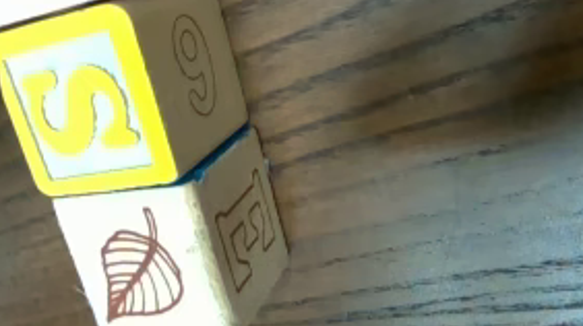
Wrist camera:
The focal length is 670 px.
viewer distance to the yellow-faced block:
10.8 cm.
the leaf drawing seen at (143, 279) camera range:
12.0 cm.
